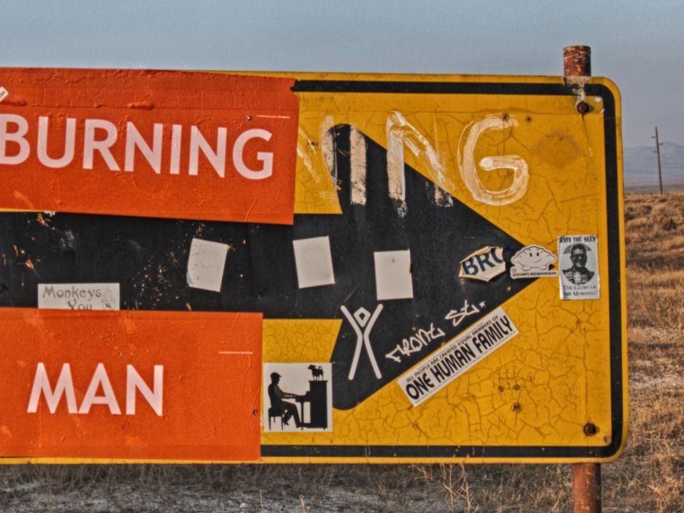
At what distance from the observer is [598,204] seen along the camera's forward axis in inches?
108

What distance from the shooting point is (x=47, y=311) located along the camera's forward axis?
2.67m

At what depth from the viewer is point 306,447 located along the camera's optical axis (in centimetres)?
273

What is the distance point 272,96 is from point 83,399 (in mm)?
914

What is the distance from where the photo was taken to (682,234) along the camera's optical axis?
32.8m

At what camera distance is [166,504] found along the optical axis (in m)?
6.92

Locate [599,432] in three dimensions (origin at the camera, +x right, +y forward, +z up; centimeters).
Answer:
(65, 277, -44)

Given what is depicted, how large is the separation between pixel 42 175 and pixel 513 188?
3.99 feet

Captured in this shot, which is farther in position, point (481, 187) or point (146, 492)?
point (146, 492)

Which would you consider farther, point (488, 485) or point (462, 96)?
point (488, 485)

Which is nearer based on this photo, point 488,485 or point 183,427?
point 183,427

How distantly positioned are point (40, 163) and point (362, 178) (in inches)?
32.8

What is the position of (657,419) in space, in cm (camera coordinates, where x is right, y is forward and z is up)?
(257, 897, -133)

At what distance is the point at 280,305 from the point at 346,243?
0.23m

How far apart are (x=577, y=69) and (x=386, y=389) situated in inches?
37.9

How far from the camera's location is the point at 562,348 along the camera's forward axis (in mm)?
2779

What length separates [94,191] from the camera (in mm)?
2687

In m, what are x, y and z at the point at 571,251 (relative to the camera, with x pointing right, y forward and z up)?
(0.59, 2.78, 0.02)

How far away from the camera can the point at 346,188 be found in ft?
9.03

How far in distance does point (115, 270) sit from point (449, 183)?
893 mm

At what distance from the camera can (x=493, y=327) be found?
2777mm
